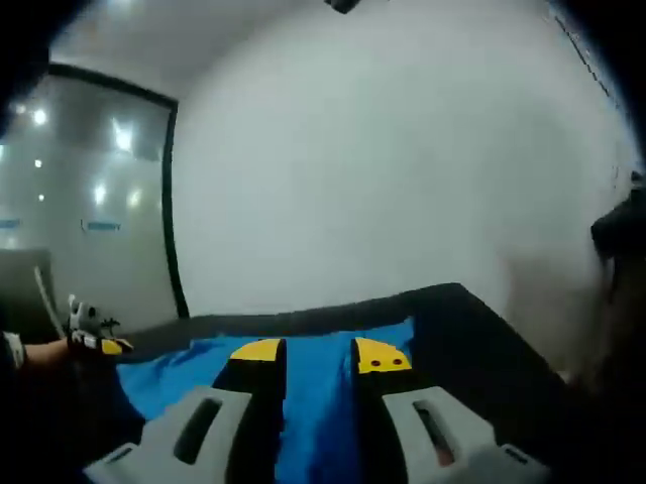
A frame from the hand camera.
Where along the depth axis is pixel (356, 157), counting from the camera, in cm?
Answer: The depth is 63.6 centimeters.
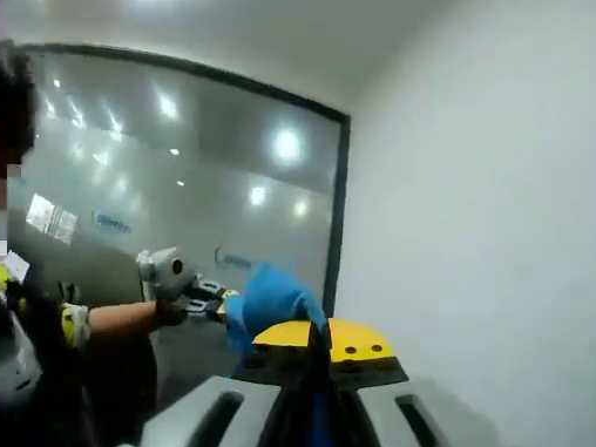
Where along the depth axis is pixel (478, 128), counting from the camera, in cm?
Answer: The depth is 54.7 centimeters.
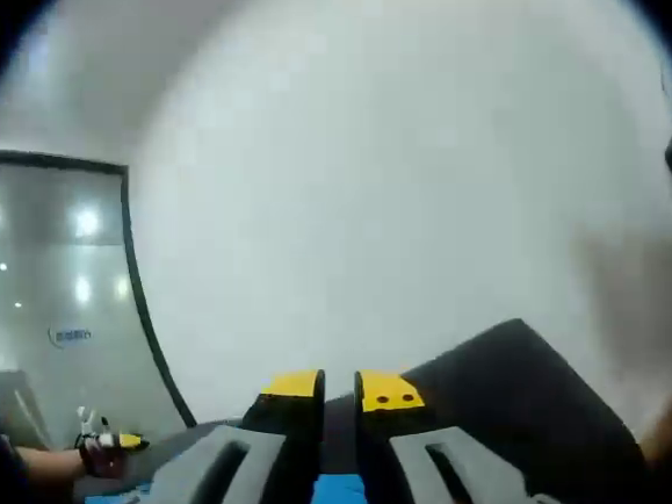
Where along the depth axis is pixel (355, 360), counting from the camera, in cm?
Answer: The depth is 48.6 centimeters.
